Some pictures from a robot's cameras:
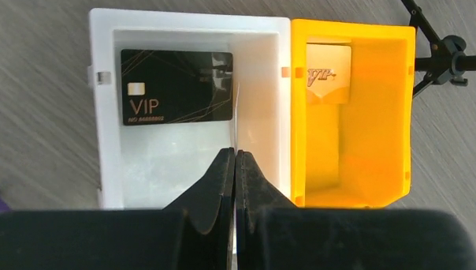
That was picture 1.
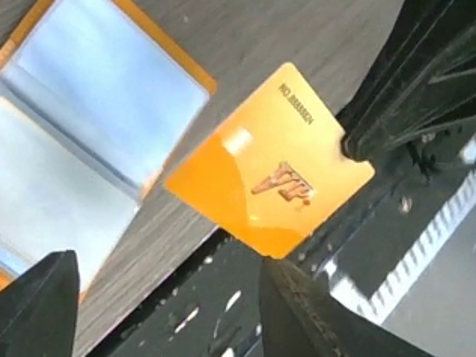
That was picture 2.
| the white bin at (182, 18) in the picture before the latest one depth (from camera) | 18.7 cm |
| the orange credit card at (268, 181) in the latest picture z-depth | 22.5 cm |
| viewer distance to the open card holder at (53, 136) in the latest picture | 30.6 cm |
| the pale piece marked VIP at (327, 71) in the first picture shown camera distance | 30.8 cm |
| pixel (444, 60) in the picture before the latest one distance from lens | 30.8 cm |
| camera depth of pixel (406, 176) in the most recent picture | 47.4 cm |
